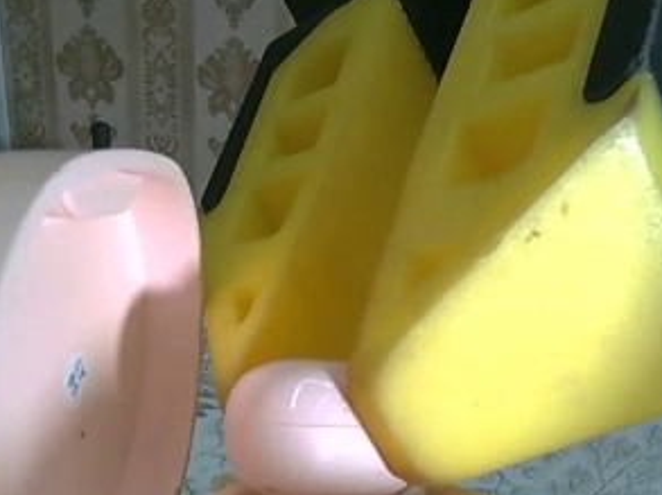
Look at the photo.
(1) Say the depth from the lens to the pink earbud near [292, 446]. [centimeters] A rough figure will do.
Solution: 8cm
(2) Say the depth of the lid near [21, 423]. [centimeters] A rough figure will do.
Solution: 6cm
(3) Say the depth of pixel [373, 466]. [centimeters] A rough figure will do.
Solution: 8cm
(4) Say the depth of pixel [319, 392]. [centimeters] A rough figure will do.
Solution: 8cm
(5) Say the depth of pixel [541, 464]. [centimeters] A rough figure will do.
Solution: 51cm
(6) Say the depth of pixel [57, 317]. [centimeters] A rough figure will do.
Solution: 7cm
